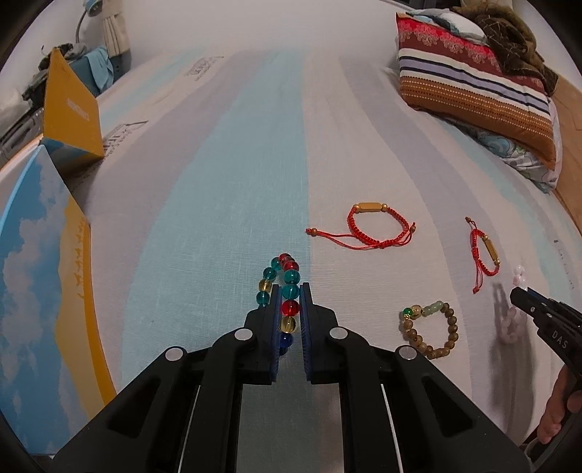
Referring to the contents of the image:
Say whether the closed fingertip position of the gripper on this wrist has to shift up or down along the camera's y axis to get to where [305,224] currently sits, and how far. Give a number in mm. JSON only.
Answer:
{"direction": "up", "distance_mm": 48}

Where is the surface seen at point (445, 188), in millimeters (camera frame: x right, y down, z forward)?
(239, -78, 276)

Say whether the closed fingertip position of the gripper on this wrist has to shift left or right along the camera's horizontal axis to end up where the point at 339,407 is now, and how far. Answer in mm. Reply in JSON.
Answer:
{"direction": "right", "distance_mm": 34}

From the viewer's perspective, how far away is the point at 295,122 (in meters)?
0.351

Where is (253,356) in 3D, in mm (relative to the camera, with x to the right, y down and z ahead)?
(-12, 40, 69)

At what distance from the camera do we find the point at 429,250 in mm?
197

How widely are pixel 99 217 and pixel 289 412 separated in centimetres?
27.4

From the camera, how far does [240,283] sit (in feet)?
0.539

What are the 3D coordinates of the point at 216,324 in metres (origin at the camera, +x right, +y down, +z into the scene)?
(-0.051, 0.060, 0.144)

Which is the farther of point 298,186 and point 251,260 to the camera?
point 298,186

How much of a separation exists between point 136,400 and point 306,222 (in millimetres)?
185

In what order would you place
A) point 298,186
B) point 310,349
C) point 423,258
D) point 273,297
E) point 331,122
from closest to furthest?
point 310,349, point 273,297, point 423,258, point 298,186, point 331,122

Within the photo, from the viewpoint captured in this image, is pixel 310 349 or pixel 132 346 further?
pixel 132 346

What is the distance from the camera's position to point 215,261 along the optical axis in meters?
0.173

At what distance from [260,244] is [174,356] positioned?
0.131 metres

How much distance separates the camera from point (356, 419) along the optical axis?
0.040 metres

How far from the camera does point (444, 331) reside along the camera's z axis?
147 mm

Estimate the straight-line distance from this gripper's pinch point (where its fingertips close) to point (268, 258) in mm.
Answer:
54

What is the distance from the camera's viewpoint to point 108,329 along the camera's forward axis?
12.7 cm

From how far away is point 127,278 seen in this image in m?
0.155

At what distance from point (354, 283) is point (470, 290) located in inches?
5.52

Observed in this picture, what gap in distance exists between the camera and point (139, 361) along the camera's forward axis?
4.70 inches

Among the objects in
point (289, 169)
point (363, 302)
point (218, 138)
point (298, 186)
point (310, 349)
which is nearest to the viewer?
point (310, 349)

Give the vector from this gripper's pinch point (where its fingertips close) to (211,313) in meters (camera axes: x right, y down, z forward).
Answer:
(-0.056, 0.019, 0.018)

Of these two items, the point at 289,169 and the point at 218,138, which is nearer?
the point at 289,169

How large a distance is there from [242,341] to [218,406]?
1.14 inches

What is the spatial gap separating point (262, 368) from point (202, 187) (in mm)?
208
